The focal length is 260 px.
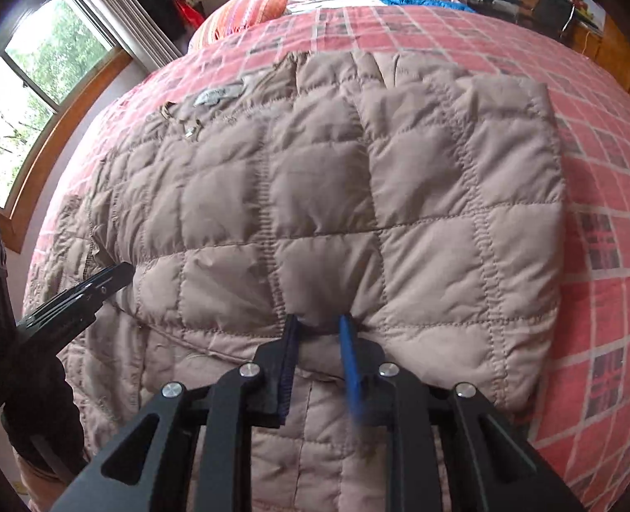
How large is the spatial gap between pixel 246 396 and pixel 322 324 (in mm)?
58

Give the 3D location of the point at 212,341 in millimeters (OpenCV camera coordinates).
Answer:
(-61, 50, 135)

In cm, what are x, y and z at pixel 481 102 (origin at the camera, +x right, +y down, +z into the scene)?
(8.8, -8.2, 9.5)

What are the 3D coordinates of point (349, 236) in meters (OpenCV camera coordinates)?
(0.016, -0.009, 0.118)

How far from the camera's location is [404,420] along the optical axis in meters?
0.054

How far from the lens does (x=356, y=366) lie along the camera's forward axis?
0.269 ft

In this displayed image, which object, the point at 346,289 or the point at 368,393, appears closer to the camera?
the point at 368,393

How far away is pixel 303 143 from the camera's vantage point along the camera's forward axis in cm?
13.3

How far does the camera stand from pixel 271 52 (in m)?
0.263

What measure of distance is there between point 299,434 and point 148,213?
18.5 cm

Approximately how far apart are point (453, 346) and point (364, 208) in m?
0.075

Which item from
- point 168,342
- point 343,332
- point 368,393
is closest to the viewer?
point 368,393

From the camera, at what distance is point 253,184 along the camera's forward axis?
0.136 m

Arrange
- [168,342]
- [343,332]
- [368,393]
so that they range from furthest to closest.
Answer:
[168,342] > [343,332] > [368,393]

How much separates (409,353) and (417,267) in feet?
0.127

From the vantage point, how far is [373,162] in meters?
0.119

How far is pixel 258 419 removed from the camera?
6.5cm

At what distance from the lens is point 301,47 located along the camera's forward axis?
0.249 meters

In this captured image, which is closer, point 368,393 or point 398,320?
point 368,393

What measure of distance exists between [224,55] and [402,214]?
0.426 meters

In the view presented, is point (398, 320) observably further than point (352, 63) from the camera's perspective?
No

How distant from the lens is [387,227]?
114mm

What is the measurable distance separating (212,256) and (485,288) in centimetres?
14.1
